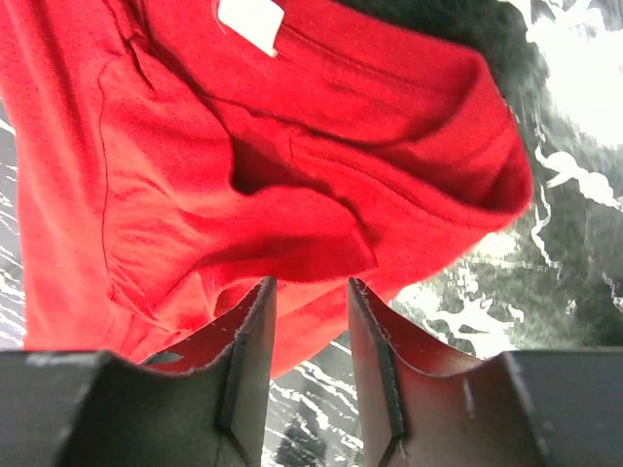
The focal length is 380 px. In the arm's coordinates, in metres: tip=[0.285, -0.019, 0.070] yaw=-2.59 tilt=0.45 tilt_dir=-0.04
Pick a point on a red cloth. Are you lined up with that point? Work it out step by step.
Red cloth: pixel (196, 165)
Spot straight below the gripper: (348, 223)
Error right in the image ≈ -0.075 m
Error up in the image ≈ 0.024 m
Image right, in the arm's axes = (cos(yaw), sin(yaw)) = (cos(-2.59), sin(-2.59)) = (-0.852, -0.524)
Image up, in the arm's axes = (-sin(yaw), cos(yaw)) = (0.524, -0.852)
Move = error right × image right + error up × image up = -0.075 × (-0.852, -0.524) + 0.024 × (0.524, -0.852) = (0.076, 0.019) m
Goal = tip + move = (0.285, -0.019) + (0.076, 0.019) = (0.361, 0.000) m
Length of the move = √(0.076² + 0.019²) = 0.078 m
Lined up (within 0.02 m)? 0.078 ≥ 0.02, so no
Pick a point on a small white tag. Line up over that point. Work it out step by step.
Small white tag: pixel (256, 19)
Spot straight below the gripper: (348, 223)
Error right in the image ≈ -0.040 m
Error up in the image ≈ 0.087 m
Image right, in the arm's axes = (cos(yaw), sin(yaw)) = (cos(-2.59), sin(-2.59)) = (-0.852, -0.524)
Image up, in the arm's axes = (-sin(yaw), cos(yaw)) = (0.524, -0.852)
Move = error right × image right + error up × image up = -0.040 × (-0.852, -0.524) + 0.087 × (0.524, -0.852) = (0.080, -0.053) m
Goal = tip + move = (0.285, -0.019) + (0.080, -0.053) = (0.365, -0.072) m
Length of the move = √(0.080² + (-0.053)²) = 0.096 m
Already lined up (within 0.02 m)? 0.096 ≥ 0.02, so no
